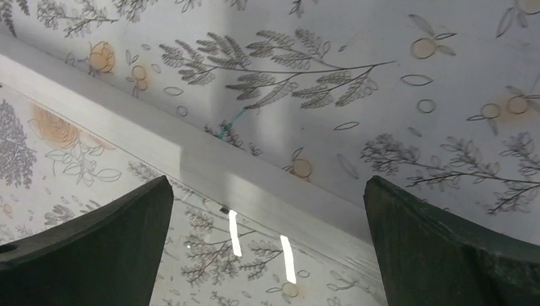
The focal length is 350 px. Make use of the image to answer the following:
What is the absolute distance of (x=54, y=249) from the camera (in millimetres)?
75

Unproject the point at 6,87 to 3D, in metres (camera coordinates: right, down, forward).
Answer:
(-0.173, -0.043, 0.228)

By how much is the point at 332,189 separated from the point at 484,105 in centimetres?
7.1

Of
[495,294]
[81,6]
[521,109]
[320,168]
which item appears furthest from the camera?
[81,6]

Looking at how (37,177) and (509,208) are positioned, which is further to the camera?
(37,177)

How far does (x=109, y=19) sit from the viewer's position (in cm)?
18.4

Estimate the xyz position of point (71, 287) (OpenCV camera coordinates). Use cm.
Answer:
(-4.2, 2.8, 7.5)

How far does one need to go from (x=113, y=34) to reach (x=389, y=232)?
167 millimetres

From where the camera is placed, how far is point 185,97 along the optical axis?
0.592 ft

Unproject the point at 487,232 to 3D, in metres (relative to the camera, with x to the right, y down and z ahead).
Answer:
(0.054, 0.020, 0.088)

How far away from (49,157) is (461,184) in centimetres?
24.1

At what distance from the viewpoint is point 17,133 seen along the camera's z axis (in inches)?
9.32

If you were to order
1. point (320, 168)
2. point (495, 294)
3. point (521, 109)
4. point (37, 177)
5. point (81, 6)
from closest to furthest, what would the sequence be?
point (495, 294) < point (521, 109) < point (320, 168) < point (81, 6) < point (37, 177)

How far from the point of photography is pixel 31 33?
207mm

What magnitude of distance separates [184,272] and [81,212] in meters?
0.083

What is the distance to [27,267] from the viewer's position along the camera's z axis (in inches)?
2.44

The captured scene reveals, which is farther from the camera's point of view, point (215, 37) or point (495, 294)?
point (215, 37)

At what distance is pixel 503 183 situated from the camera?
139 mm

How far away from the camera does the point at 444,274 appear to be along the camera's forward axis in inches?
3.18

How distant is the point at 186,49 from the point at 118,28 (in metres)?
0.043

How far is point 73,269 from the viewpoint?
7.5 centimetres

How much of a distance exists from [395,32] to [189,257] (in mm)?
164

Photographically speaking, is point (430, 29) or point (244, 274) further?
point (244, 274)
